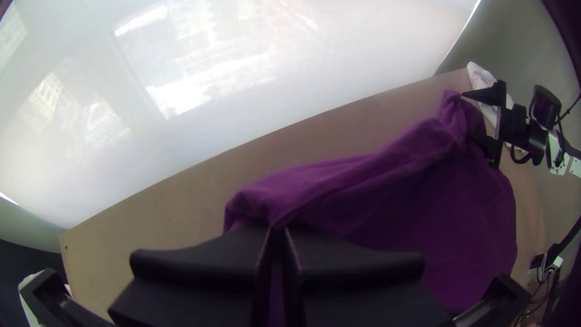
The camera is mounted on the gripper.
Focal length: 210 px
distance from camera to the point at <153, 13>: 233 millimeters
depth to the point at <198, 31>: 309 millimeters
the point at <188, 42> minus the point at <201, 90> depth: -122 millimeters
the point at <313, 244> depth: 65 millimeters
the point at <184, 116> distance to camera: 482 millimeters
